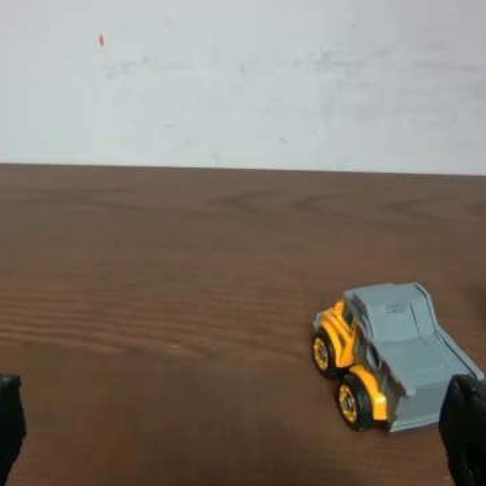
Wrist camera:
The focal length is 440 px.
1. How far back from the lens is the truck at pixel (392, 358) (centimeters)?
24.2 centimeters
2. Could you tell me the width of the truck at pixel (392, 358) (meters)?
0.077 meters
